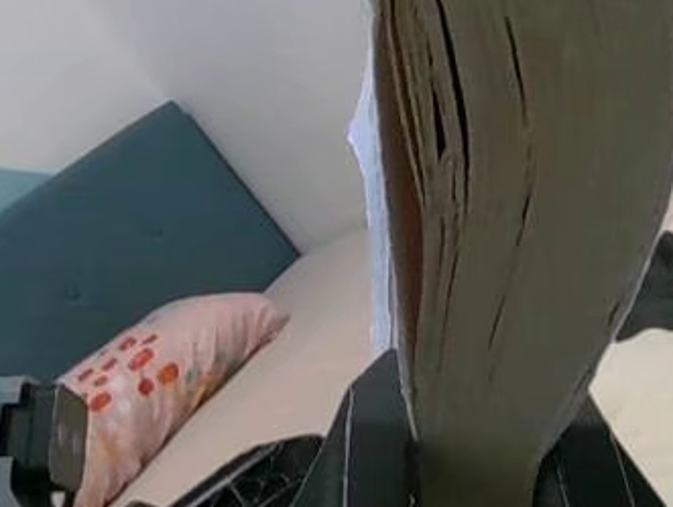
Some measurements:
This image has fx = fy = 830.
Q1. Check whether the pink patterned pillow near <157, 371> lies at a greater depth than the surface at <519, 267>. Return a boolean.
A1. true

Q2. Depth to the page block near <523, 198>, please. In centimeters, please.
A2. Measured from the camera, the page block near <523, 198> is 6.1cm away.

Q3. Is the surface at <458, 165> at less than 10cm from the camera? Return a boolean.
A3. true

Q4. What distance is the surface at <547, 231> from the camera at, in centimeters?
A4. From where the picture was taken, the surface at <547, 231> is about 6.1cm away.

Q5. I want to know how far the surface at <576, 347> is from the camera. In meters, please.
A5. From the lens, the surface at <576, 347> is about 0.066m away.

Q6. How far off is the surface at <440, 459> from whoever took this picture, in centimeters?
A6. From the viewpoint of this photo, the surface at <440, 459> is 7.3cm away.

